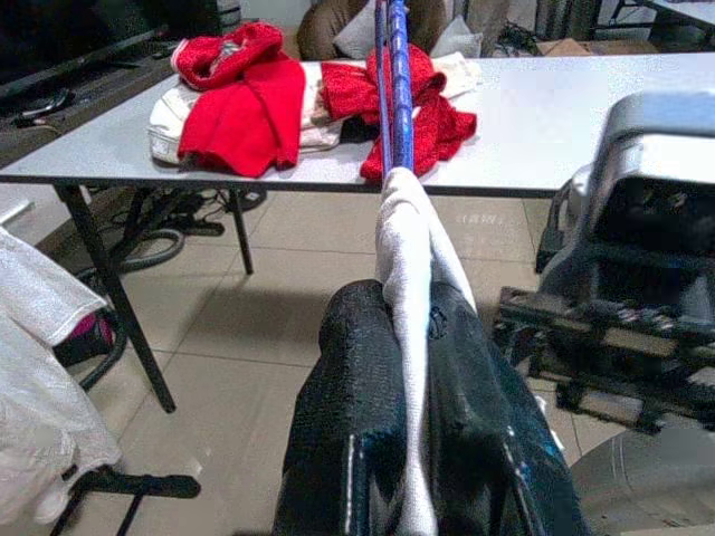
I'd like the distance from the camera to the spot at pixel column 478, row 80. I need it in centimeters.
About 94.6 centimeters.

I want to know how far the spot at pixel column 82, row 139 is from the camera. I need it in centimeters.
Its depth is about 79.3 centimeters.

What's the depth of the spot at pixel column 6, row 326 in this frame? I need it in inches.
About 24.4 inches.

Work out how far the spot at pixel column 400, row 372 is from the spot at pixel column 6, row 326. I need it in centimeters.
About 74.7 centimeters.

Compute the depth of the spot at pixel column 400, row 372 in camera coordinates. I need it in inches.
2.6 inches, roughly.

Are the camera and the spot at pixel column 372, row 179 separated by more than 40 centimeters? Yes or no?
yes

